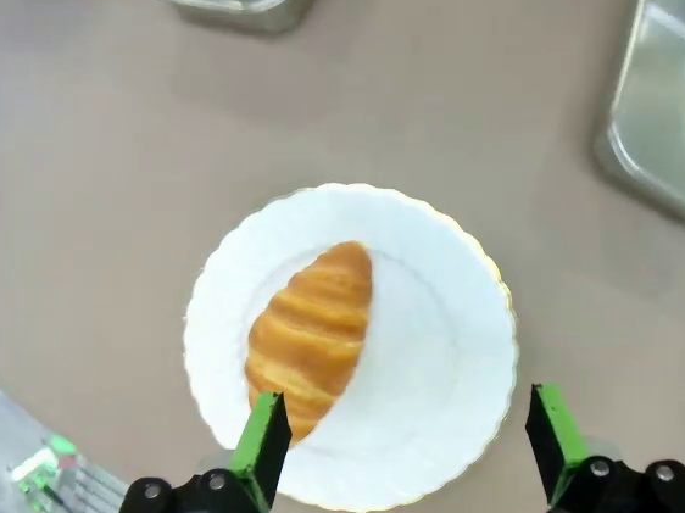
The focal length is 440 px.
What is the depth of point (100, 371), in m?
0.30
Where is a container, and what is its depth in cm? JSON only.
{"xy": [684, 134], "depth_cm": 26.8}
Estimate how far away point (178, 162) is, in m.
0.29
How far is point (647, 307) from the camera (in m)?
0.28
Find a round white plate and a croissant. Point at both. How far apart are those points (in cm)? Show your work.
Round white plate: pixel (424, 403), depth ≈ 28.2 cm
Croissant: pixel (307, 335), depth ≈ 26.0 cm
Gap across the image ≈ 8.7 cm
Depth gap = 28.2 - 26.0 = 2.2 cm
Total distance = √(gap across the image² + depth gap²) = √(8.7² + 2.2²) = 9.0 cm
